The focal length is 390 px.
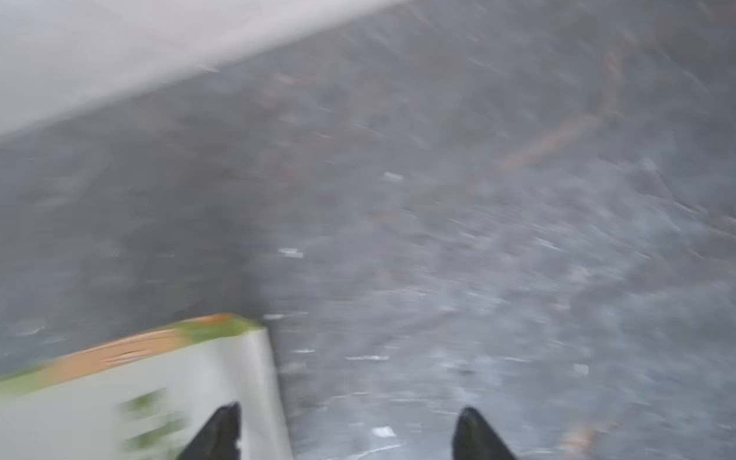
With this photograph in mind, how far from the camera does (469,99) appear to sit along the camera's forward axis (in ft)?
1.018

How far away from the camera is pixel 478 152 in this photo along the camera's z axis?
300mm

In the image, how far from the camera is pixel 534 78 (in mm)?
295

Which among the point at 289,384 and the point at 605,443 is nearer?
the point at 605,443

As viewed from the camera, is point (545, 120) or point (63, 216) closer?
point (545, 120)

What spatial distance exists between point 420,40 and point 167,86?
0.310 metres

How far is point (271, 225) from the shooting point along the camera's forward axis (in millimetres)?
358

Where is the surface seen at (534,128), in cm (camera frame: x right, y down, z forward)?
(12.0, -7.0, 28.8)

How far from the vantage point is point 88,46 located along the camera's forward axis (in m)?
0.443

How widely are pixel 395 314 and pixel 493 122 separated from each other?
0.155 m

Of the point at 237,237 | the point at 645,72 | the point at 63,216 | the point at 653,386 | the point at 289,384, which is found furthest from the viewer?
the point at 63,216

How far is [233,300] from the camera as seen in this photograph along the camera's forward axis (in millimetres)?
358

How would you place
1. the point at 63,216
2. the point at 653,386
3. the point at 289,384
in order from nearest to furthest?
the point at 653,386
the point at 289,384
the point at 63,216

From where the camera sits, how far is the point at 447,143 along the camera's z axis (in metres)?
0.311

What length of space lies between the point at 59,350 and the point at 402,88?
45.5cm

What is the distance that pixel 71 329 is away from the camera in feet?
1.418

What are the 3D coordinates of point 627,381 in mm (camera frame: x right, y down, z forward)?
(150, 81, 244)

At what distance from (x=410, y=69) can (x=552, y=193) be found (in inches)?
5.99

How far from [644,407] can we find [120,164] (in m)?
0.532

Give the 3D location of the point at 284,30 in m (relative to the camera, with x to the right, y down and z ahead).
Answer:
(-0.090, -0.200, 0.402)

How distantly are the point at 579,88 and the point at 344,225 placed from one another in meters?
0.200

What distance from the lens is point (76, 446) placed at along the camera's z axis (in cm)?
18.0

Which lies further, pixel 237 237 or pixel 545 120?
pixel 237 237
